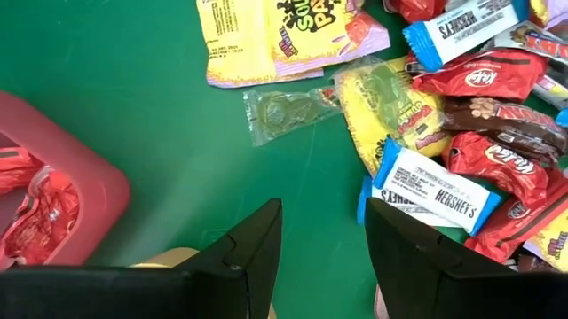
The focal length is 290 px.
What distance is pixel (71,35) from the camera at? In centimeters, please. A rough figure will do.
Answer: 19 centimeters
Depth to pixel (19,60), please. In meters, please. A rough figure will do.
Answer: 0.19 meters
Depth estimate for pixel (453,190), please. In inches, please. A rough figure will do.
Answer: 7 inches
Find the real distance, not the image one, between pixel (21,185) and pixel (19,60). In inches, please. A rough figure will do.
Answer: 3 inches
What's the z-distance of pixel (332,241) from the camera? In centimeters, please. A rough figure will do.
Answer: 21 centimeters
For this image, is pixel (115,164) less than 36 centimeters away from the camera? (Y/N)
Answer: Y
